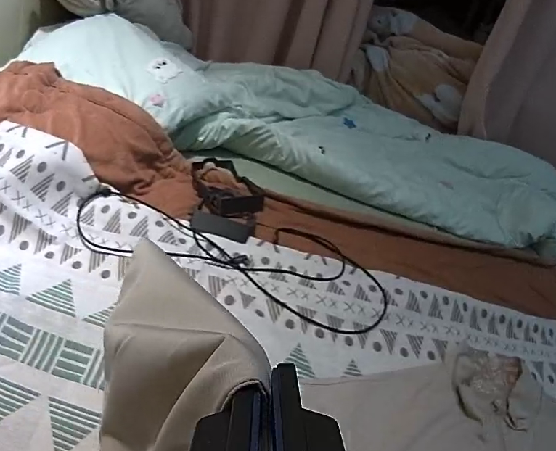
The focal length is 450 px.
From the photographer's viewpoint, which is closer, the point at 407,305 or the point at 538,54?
the point at 407,305

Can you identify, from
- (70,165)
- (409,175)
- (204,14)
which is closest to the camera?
(70,165)

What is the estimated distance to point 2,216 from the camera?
57.1 cm

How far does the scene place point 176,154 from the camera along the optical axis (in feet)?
2.803

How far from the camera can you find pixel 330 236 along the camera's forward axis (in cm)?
82.3

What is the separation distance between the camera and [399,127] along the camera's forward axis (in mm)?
1298

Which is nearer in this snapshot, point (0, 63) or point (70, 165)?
point (70, 165)

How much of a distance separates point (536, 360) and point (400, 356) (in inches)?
12.32

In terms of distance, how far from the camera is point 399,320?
0.684 metres

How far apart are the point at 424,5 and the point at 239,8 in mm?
794

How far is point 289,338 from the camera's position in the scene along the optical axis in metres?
0.595

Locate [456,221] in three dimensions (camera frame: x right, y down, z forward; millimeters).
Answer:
(419, -14, 992)

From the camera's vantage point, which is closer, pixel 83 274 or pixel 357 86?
pixel 83 274

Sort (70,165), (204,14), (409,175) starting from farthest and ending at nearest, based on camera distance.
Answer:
(204,14) → (409,175) → (70,165)

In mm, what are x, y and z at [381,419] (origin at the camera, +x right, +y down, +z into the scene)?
(132, 241, 511)

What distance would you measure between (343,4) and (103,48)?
0.793m

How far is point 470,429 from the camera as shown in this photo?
52.8 cm

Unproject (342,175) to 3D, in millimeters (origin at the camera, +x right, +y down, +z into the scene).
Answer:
(142, -109, 968)

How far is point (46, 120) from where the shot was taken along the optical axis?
68.8 centimetres

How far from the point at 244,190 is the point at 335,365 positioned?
38.9cm

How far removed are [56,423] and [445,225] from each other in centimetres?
87.7

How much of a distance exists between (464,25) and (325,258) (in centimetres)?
145.6

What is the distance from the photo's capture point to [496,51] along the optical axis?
46.59 inches
